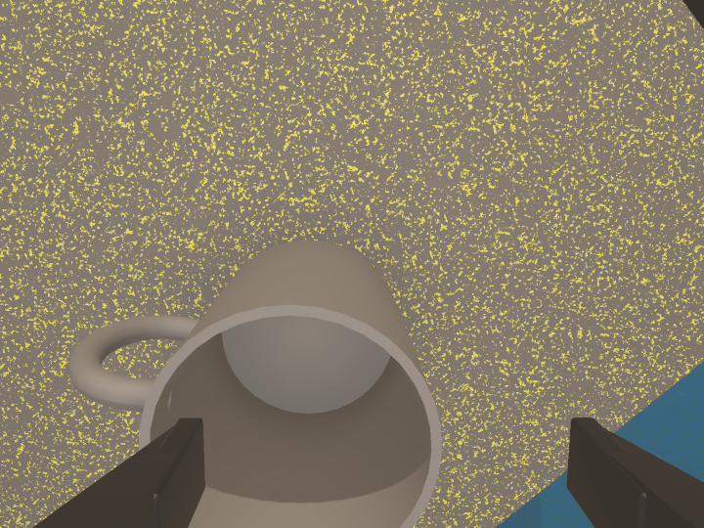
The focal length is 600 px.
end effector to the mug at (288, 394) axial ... 140 millimeters
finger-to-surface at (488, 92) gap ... 178 millimeters
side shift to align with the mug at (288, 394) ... 35 millimeters to the left
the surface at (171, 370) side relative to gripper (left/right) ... left
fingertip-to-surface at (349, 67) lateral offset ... 7 millimeters to the left
